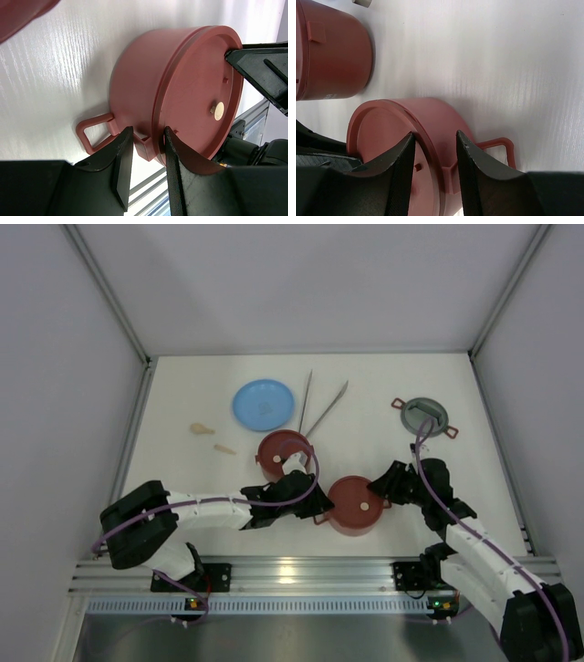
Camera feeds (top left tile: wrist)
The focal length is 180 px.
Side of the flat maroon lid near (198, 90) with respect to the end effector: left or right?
Confirmed: right.
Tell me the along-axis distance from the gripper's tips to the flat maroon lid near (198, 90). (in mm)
42 mm from the fingertips.
